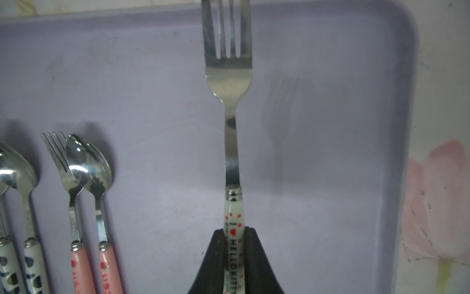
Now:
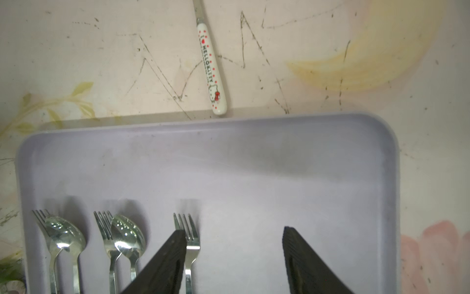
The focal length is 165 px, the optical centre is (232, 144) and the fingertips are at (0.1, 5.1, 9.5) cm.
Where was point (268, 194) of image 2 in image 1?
[258, 112]
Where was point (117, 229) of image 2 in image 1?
[73, 152]
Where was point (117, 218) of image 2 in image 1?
[71, 138]
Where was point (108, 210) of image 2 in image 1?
[60, 131]
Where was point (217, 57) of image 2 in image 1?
out of view
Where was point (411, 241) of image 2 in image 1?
[415, 164]
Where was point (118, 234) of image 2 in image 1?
[75, 158]
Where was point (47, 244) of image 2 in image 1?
out of view
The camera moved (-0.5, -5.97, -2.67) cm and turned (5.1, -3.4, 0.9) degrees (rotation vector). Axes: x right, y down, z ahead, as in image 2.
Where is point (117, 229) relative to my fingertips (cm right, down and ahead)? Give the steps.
In image 1: (73, 152)
Lens distortion: small, but non-square pixels can throw off triangulation
Depth ≈ 16.9 cm
Right of the camera ≈ -11.8 cm
Down from the camera ≈ 8.2 cm
Offset = (right, down, depth) - fingertips = (-11.8, 8.2, 16.9) - (0.1, 5.1, 9.5) = (-11.9, 3.1, 7.4) cm
Between the fingers? no
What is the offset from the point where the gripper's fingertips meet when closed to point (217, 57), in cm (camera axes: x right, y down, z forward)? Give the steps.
In image 1: out of view, so can't triangulate
Depth ≈ 16.9 cm
Right of the camera ≈ -1.6 cm
Down from the camera ≈ -8.3 cm
Offset = (right, down, depth) - fingertips = (-1.6, -8.3, 16.9) - (0.1, 5.1, 9.5) = (-1.7, -13.4, 7.4) cm
Between the fingers? no
